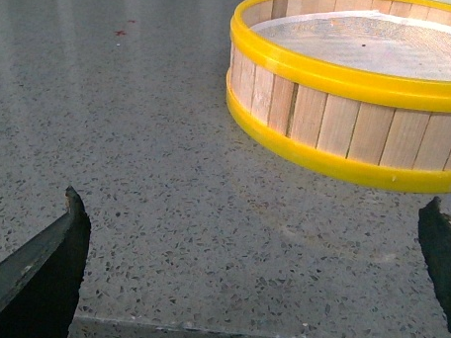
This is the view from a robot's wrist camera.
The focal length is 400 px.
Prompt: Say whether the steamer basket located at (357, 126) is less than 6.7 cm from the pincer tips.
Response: no

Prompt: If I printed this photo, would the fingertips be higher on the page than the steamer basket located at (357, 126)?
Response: no

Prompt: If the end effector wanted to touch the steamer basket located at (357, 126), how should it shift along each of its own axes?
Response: right: 6.8 cm, down: 3.1 cm, forward: 10.8 cm

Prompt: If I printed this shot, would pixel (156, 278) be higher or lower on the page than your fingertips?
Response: lower

